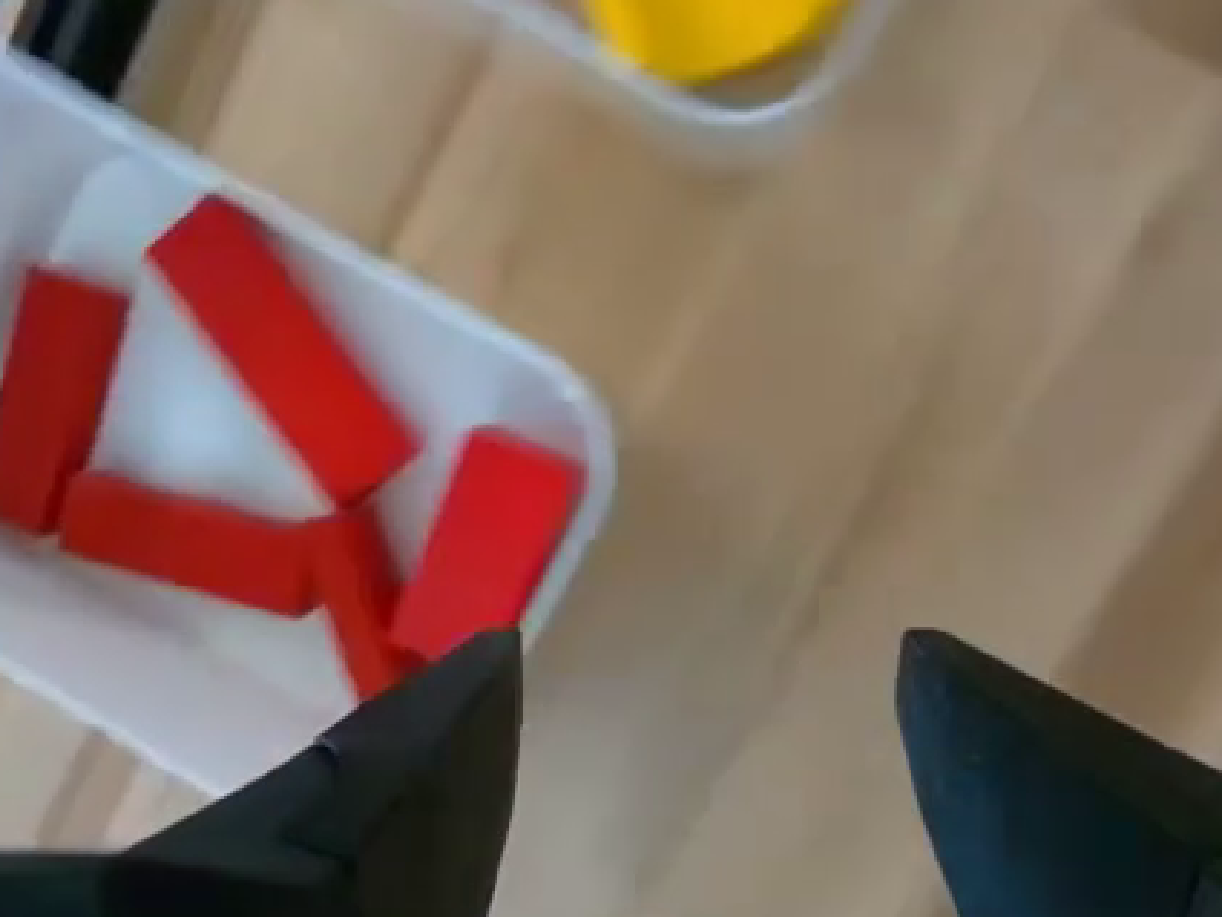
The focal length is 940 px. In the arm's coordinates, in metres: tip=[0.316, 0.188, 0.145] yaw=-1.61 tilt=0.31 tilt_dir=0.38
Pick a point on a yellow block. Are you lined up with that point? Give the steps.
Yellow block: pixel (697, 33)
Spot straight below the gripper: (751, 542)
Offset right in the image ≈ -0.013 m
Offset up in the image ≈ 0.131 m
Image right, in the arm's axes = (cos(yaw), sin(yaw)) = (cos(-1.61), sin(-1.61)) = (-0.039, -0.999)
Image up, in the arm's axes = (-sin(yaw), cos(yaw)) = (0.999, -0.039)
Move = offset right × image right + offset up × image up = -0.013 × (-0.039, -0.999) + 0.131 × (0.999, -0.039) = (0.131, 0.008) m
Goal = tip + move = (0.316, 0.188) + (0.131, 0.008) = (0.447, 0.196) m
Length of the move = √(0.131² + 0.008²) = 0.131 m
Lined up (within 0.02 m)? 0.131 ≥ 0.02, so no
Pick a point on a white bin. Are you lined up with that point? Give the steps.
White bin: pixel (33, 176)
Spot straight below the gripper: (751, 542)
Offset right in the image ≈ -0.198 m
Offset up in the image ≈ 0.104 m
Image right, in the arm's axes = (cos(yaw), sin(yaw)) = (cos(-1.61), sin(-1.61)) = (-0.039, -0.999)
Image up, in the arm's axes = (-sin(yaw), cos(yaw)) = (0.999, -0.039)
Move = offset right × image right + offset up × image up = -0.198 × (-0.039, -0.999) + 0.104 × (0.999, -0.039) = (0.112, 0.194) m
Goal = tip + move = (0.316, 0.188) + (0.112, 0.194) = (0.428, 0.382) m
Length of the move = √(0.112² + 0.194²) = 0.224 m
Lined up (within 0.02 m)? 0.224 ≥ 0.02, so no
